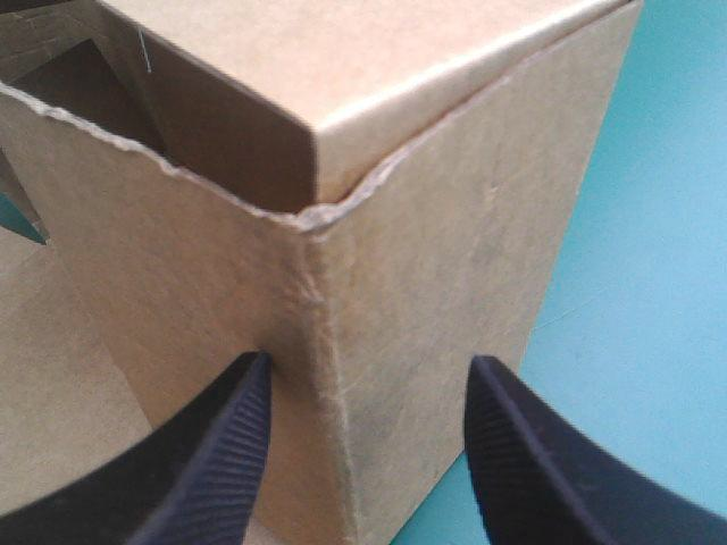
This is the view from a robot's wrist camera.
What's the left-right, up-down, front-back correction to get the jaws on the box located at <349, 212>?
You'd move 0.3 centimeters left, 4.7 centimeters up and 1.7 centimeters back.
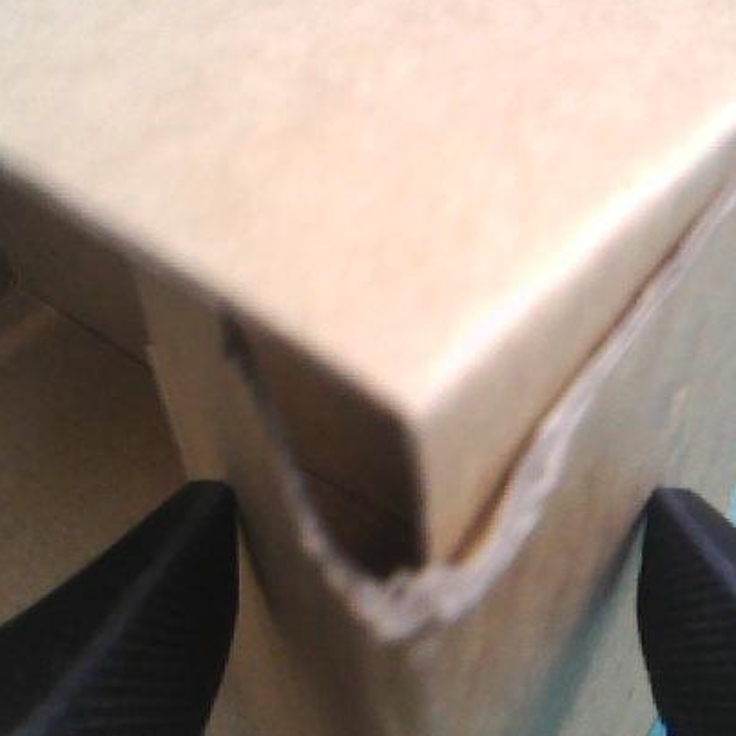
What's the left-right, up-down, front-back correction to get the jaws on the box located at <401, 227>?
You'd move 0.4 centimeters left, 5.1 centimeters up and 2.1 centimeters back.
